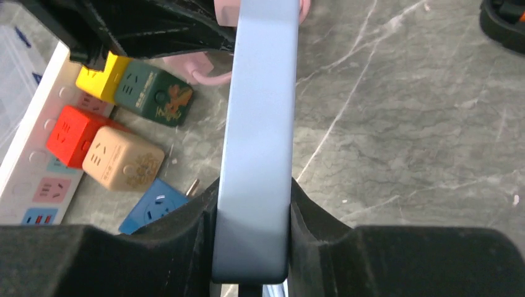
[request] A tool is carried from the white power strip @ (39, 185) straight over to the plug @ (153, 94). Does it head left or right in the picture? Answer in JSON.
[reply] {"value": "right"}
[request] If the arm must grab whichever item is horizontally nearer the right edge of the image, which does it take, the white power strip or the plug? Answer in JSON.
[reply] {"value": "the plug"}
